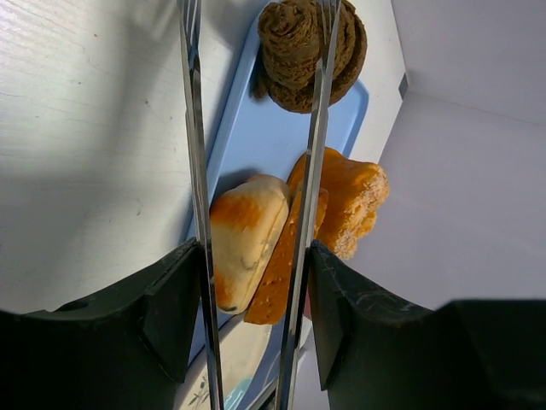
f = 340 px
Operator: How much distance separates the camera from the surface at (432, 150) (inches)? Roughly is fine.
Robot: 31
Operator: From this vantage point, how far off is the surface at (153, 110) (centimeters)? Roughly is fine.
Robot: 16
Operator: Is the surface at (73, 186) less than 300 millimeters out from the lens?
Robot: yes
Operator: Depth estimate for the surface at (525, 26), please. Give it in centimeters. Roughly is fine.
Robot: 38
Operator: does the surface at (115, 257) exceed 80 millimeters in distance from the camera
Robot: yes
